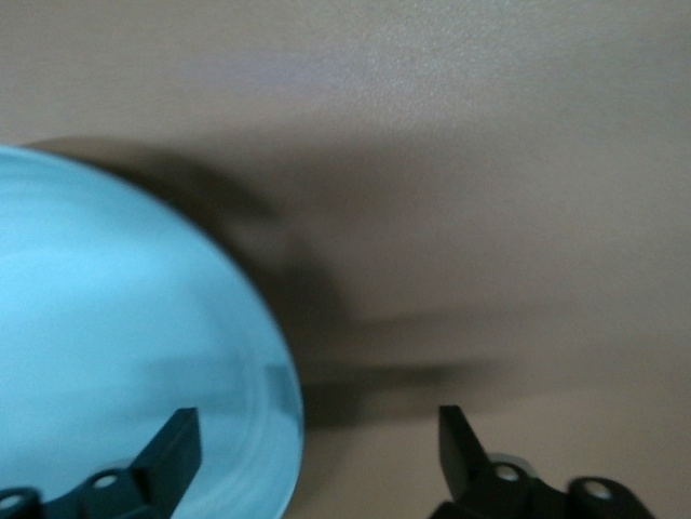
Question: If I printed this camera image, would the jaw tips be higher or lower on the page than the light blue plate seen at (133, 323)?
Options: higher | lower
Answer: lower

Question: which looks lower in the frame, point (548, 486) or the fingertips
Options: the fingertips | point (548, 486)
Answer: point (548, 486)

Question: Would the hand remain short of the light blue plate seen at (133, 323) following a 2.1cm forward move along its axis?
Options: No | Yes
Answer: No

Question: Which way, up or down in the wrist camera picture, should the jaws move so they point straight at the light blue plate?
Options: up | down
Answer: up

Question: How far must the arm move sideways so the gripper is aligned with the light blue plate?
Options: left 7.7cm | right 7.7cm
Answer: left 7.7cm

